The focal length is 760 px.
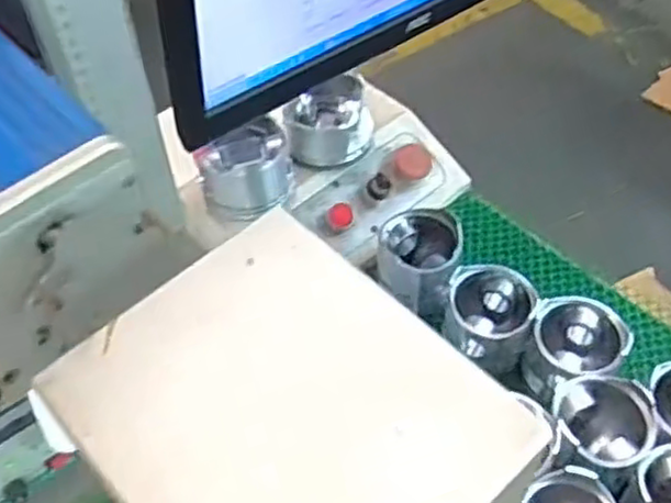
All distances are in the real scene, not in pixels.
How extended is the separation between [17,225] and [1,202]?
0.036 ft

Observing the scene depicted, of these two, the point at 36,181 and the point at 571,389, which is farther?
the point at 571,389

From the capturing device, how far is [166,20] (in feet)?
1.529

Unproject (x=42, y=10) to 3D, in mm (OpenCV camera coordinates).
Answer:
(-150, -123, 385)

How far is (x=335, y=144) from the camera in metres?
0.766

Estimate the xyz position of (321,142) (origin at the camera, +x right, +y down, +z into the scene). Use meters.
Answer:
(-0.014, -0.109, 0.764)

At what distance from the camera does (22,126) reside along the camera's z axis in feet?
0.977

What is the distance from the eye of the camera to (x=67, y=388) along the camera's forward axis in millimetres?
214

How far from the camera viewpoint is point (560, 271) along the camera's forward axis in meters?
0.769

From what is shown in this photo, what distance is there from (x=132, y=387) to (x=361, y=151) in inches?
23.96

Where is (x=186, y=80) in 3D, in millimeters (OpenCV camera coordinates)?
(-98, -112, 500)

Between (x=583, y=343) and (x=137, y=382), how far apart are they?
53.2 cm

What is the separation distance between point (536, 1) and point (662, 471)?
2.012 metres

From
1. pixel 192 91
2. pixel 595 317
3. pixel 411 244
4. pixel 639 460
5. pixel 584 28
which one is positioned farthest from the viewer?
pixel 584 28

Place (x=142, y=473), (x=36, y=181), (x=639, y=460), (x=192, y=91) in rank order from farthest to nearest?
1. (x=639, y=460)
2. (x=192, y=91)
3. (x=36, y=181)
4. (x=142, y=473)

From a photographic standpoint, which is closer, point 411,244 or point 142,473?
point 142,473

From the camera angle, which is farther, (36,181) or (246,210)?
(246,210)

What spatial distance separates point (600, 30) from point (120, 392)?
7.413ft

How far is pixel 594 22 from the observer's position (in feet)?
7.347

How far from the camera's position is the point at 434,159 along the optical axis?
2.706ft

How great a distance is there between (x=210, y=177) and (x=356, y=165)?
0.551 feet

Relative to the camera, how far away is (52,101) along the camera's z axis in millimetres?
311

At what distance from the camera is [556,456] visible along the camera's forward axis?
22.48 inches
